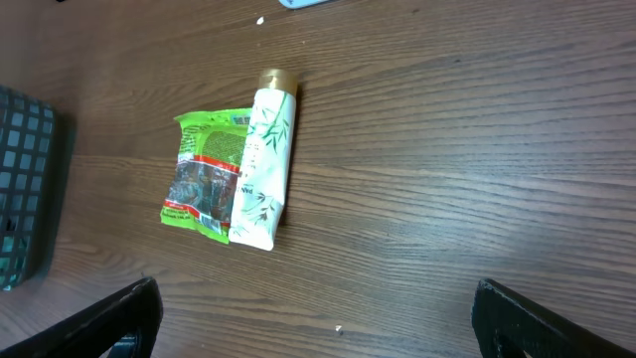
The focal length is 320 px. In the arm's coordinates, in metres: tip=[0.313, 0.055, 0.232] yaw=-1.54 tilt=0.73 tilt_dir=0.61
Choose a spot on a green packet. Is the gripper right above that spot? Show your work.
Green packet: pixel (200, 200)
Where the gripper would land: (427, 252)
Gap right in the picture ≈ -0.274 m
Gap up in the picture ≈ 0.057 m
Picture right, in the arm's axes = (cos(yaw), sin(yaw)) = (cos(-1.54), sin(-1.54)) = (0.031, -1.000)
Picture up, in the arm's axes = (-sin(yaw), cos(yaw)) = (1.000, 0.031)
Move = gap right · picture right + gap up · picture up = -0.274 · (0.031, -1.000) + 0.057 · (1.000, 0.031) = (0.049, 0.276) m
New position = tip + move = (0.313, 0.055) + (0.049, 0.276) = (0.362, 0.331) m
Distance to move = √(0.049² + 0.276²) = 0.280 m
Lined up (within 0.02 m)? 0.280 ≥ 0.02, so no
